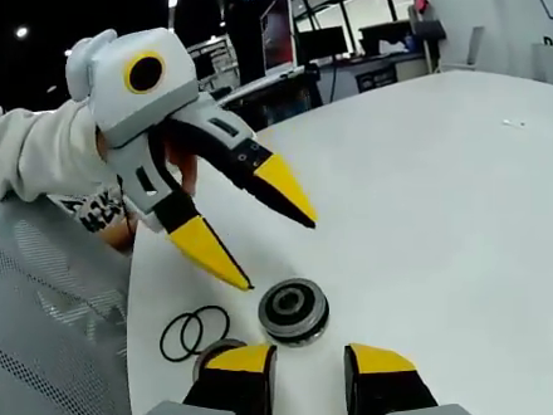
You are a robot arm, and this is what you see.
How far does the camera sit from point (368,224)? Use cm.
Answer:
22
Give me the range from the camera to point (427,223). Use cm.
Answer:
19
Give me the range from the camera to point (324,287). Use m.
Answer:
0.18
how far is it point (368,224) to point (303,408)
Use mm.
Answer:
155
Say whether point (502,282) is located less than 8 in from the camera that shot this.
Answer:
yes
